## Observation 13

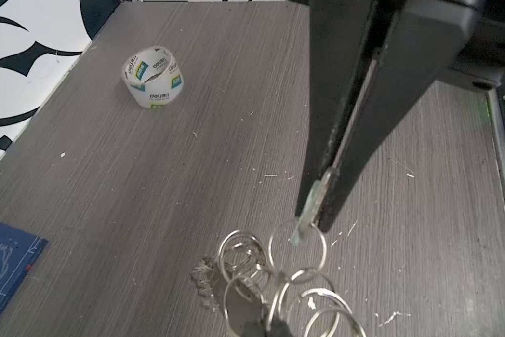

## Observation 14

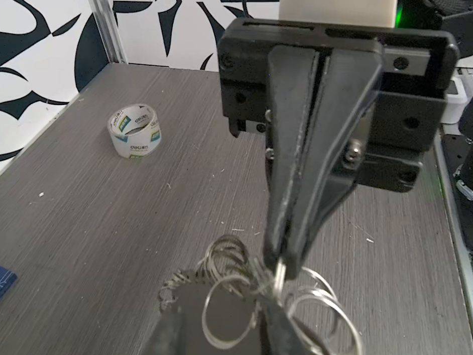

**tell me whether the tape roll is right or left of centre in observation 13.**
left

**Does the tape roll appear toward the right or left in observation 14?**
left

